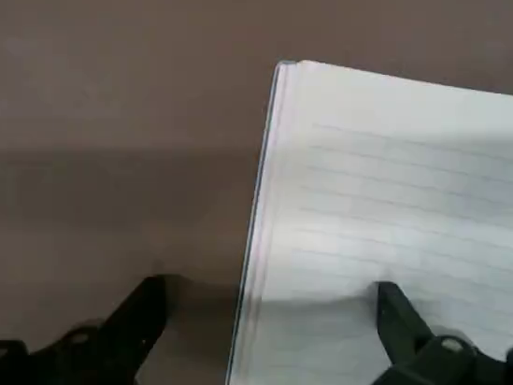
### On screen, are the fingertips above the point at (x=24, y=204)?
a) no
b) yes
a) no

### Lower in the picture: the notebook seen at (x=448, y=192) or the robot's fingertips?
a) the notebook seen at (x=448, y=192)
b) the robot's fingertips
b) the robot's fingertips

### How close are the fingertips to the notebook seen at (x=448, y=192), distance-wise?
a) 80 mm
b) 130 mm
a) 80 mm

